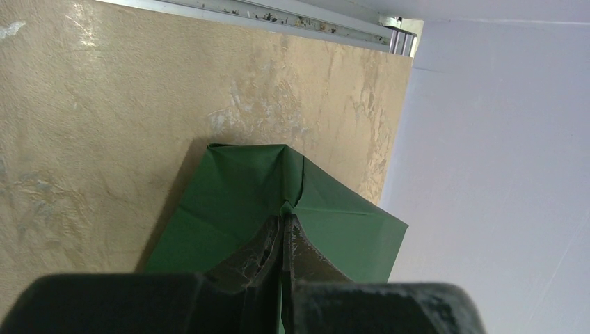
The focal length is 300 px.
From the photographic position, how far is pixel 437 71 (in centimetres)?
41.7

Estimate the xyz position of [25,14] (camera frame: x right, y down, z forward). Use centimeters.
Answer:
(-9.7, -5.5, 10.5)

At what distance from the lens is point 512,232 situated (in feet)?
1.304

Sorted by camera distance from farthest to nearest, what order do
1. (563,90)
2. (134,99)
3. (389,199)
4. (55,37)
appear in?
(389,199) > (563,90) > (134,99) > (55,37)

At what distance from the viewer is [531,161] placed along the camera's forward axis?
0.370 metres

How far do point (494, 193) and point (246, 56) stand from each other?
0.382 metres

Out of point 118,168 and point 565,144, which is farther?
point 565,144

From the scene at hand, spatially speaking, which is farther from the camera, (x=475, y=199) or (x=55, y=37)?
(x=475, y=199)

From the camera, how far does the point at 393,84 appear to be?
37.8 cm

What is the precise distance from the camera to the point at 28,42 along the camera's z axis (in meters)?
0.108

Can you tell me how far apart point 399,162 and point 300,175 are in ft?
1.096

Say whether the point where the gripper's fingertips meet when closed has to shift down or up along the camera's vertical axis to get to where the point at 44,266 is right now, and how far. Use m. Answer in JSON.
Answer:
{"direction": "down", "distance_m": 0.020}

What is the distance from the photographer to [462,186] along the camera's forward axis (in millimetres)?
425

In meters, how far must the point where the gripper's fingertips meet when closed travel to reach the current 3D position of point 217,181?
0.058

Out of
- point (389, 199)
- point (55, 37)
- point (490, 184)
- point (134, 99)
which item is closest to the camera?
point (55, 37)

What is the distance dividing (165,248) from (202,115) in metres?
0.084

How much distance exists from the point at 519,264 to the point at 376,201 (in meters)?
0.206

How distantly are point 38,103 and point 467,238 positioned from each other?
19.24 inches

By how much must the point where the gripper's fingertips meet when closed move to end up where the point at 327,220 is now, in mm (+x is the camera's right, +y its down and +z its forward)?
(24, 6, 32)

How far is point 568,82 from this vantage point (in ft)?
1.102

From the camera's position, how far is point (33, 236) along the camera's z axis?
0.419 feet

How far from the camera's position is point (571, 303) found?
0.374m

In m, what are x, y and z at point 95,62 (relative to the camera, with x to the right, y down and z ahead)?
(-0.086, -0.045, 0.125)

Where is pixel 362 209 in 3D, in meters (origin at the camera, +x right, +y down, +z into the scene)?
(0.043, 0.026, 0.204)

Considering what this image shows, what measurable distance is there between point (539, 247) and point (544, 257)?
0.014 metres

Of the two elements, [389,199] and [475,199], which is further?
[389,199]

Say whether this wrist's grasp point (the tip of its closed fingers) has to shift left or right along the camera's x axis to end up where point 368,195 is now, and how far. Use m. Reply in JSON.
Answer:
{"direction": "right", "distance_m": 0.107}
